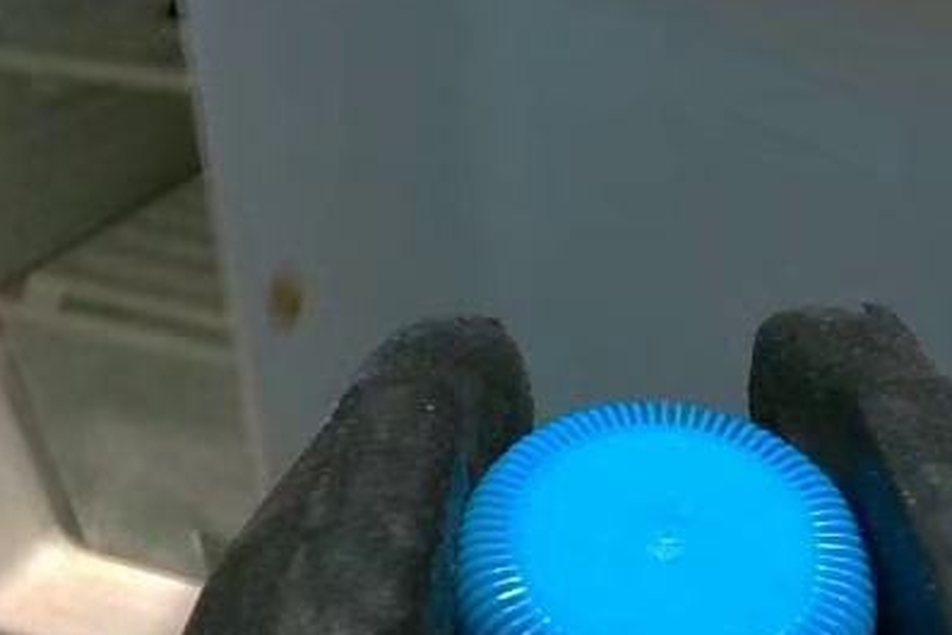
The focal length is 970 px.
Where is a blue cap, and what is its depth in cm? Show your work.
Pixel: (669, 592)
Edge pixels: (460, 628), (871, 628)
Size in pixels = 871 - 460 = 411 px
True size: about 2.8 cm
Distance = focal length * true size / size in pixels = 970 * 2.8 / 411 = 6.6 cm
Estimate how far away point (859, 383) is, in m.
0.075
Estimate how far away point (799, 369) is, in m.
0.084
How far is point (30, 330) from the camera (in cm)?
67.0
